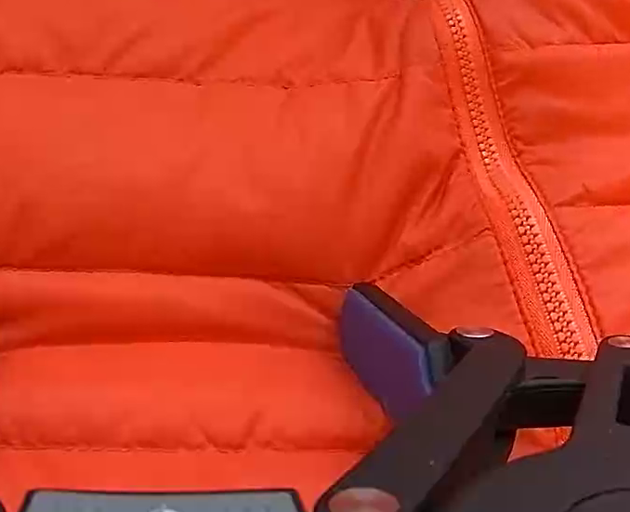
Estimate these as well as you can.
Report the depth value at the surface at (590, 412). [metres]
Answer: 0.09 metres.
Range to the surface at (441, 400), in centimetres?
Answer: 9 centimetres.
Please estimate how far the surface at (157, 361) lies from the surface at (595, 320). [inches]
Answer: 4 inches.
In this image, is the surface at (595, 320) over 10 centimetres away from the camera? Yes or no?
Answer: Yes.
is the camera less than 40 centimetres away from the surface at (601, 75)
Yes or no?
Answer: Yes.
